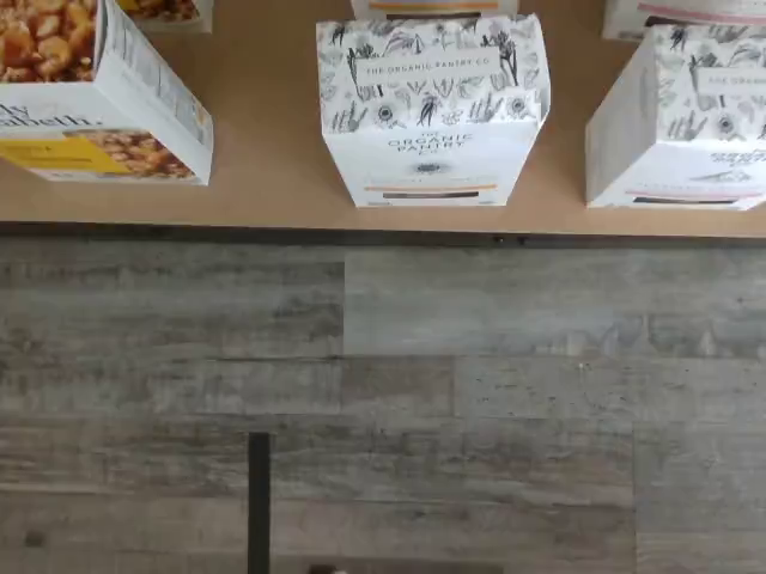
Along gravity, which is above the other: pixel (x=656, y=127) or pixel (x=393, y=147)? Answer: Pixel (x=656, y=127).
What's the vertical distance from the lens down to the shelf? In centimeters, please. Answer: 56.1 cm.
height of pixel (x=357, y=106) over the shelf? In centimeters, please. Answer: 18.3 cm.
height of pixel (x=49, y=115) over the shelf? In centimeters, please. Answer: 16.0 cm.
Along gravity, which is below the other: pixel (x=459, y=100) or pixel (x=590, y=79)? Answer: Pixel (x=590, y=79).
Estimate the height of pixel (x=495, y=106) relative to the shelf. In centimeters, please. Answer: 18.5 cm.
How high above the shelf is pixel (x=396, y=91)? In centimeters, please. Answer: 18.5 cm.
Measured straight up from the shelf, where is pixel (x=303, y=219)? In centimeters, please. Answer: 0.0 cm.
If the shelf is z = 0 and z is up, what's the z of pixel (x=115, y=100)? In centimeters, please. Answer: 17.5 cm.
